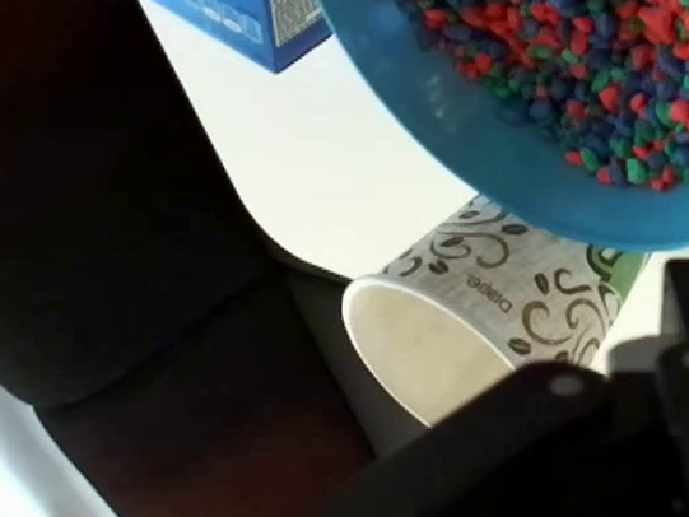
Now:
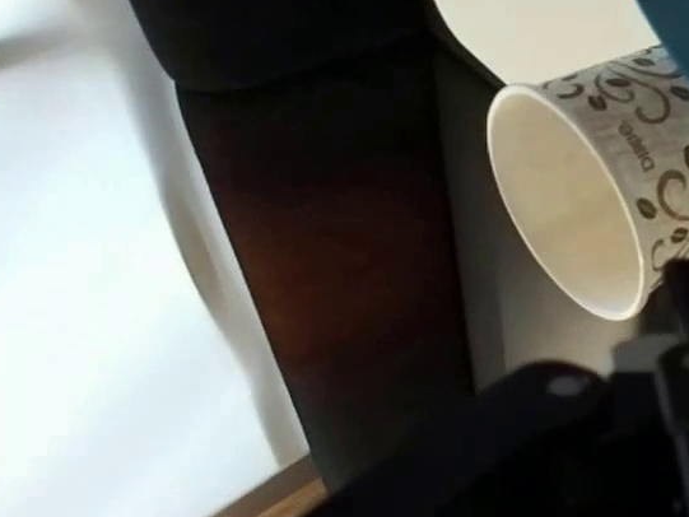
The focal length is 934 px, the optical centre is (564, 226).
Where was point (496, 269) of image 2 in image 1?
hidden
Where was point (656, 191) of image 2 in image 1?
[523, 326]
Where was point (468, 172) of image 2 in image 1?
[354, 381]
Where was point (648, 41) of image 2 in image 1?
[466, 195]
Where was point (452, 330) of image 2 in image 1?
out of view
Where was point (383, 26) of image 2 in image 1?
[229, 271]
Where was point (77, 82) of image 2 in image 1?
out of view
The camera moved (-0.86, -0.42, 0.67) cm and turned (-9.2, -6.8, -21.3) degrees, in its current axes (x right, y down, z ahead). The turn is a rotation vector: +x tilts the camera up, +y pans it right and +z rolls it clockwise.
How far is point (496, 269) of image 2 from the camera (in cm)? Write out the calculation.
In image 1: hidden, so can't triangulate
Depth by eye ≈ 134.9 cm
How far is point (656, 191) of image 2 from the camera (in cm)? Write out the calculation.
In image 1: (523, 326)
Lens distortion: small
Without the rotation = (523, 326) rotated by (9.2, 6.8, 21.3) degrees = (626, 178)
Disparity in x = 626 - 656 = -30 px
Pixels from centre = 626 - 564 = 62 px
Depth = (focal length × move right - pixels from centre × move ahead) / disparity = (934 × (-0.86) - 62 × 0.67) / (-30) = (-803.24 - 41.54) / (-30) = -844.78 / (-30) = 28.2 cm
